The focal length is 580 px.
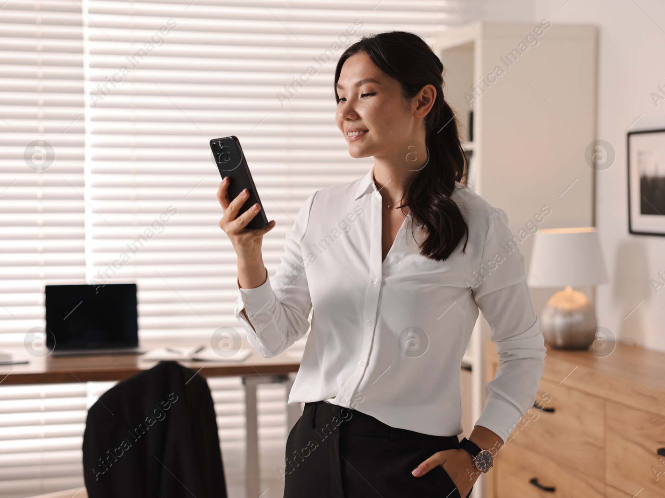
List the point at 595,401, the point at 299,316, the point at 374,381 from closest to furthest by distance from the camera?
the point at 374,381
the point at 299,316
the point at 595,401

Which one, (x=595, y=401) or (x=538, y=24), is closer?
(x=595, y=401)

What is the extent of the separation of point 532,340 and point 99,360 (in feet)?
6.10

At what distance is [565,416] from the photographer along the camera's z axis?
2.26 meters

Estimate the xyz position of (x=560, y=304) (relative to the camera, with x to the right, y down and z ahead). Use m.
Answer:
(0.95, 0.23, 2.45)

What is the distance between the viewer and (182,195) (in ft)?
9.71

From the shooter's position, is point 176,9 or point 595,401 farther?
point 176,9

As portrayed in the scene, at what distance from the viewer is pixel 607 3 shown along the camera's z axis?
2644mm

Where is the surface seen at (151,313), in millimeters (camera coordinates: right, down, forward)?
(-920, 330, 2946)

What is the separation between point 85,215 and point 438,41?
1.97m

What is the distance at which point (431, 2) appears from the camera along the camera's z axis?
322cm

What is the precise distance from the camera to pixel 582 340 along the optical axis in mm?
2415

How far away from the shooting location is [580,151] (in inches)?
109

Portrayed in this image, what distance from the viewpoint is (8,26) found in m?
2.84

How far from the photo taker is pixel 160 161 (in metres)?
2.95

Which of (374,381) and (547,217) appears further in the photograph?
(547,217)

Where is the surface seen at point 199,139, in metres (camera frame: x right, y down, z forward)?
(-0.68, -0.56, 2.98)

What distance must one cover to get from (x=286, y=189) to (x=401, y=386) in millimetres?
2083

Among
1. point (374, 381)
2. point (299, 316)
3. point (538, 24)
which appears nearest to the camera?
point (374, 381)

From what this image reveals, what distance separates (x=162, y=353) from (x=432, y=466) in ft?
5.37

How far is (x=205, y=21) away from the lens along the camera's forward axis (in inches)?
118

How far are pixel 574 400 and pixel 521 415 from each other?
1108mm

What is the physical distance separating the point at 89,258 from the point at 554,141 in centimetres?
232
